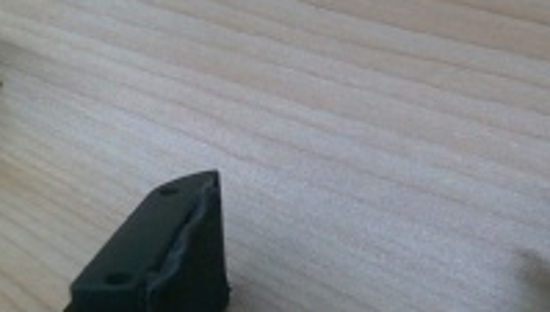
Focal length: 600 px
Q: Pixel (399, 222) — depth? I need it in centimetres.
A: 11.0 cm
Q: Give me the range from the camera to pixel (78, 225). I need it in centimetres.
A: 11.6 cm
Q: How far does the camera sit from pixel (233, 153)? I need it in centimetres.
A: 12.1 cm
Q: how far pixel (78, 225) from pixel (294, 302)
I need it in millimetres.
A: 43 mm
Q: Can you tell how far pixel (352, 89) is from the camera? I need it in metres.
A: 0.128 m
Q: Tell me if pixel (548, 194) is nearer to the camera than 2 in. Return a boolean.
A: false
